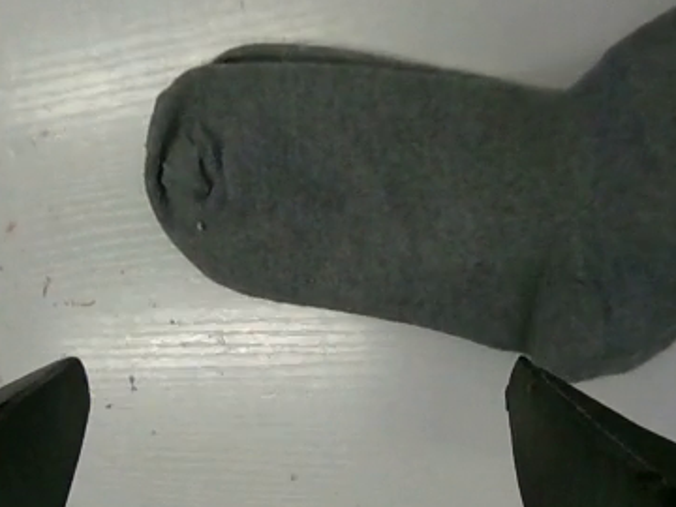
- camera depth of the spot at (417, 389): 27.3 cm.
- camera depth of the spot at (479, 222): 25.5 cm.
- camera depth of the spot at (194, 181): 26.8 cm.
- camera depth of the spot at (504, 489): 27.3 cm.
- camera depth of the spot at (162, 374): 29.5 cm.
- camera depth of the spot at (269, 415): 28.8 cm.
